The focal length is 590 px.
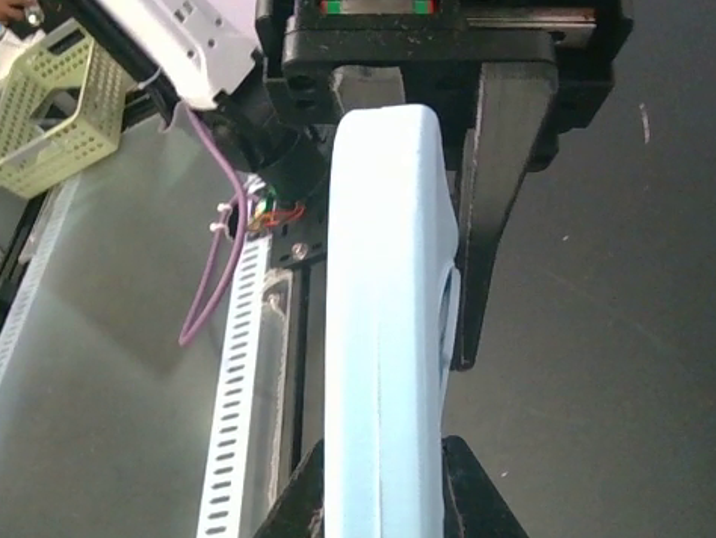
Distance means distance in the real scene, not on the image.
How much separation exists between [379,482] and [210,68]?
1.456ft

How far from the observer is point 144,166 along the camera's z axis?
0.81m

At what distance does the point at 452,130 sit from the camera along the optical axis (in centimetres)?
18.2

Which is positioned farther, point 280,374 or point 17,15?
point 17,15

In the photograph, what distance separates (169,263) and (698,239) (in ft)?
1.67

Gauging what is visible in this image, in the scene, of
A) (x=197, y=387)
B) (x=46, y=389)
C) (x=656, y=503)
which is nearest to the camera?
(x=656, y=503)

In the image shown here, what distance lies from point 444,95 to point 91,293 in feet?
2.10

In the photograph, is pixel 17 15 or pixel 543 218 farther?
pixel 17 15

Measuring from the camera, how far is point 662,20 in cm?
49.2

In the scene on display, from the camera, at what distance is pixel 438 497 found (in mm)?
66

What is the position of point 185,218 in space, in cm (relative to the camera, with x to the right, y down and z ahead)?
(-20.0, -5.9, 68.9)

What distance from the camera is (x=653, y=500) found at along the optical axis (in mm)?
310

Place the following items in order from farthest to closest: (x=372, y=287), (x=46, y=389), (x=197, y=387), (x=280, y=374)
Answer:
(x=46, y=389) > (x=197, y=387) > (x=280, y=374) > (x=372, y=287)

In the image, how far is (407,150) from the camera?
75 millimetres

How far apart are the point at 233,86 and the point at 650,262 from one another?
1.098 feet

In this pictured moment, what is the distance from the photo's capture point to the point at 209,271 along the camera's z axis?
603mm

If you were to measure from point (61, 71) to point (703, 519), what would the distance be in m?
1.15

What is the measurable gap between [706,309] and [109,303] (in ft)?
1.92

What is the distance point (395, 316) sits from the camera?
0.07 metres

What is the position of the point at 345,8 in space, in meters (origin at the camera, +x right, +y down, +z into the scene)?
(-0.003, -0.068, 0.154)

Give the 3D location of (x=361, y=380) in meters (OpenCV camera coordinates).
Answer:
(0.000, 0.013, 0.067)

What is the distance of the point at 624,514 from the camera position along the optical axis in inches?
12.32

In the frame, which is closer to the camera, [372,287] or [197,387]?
[372,287]
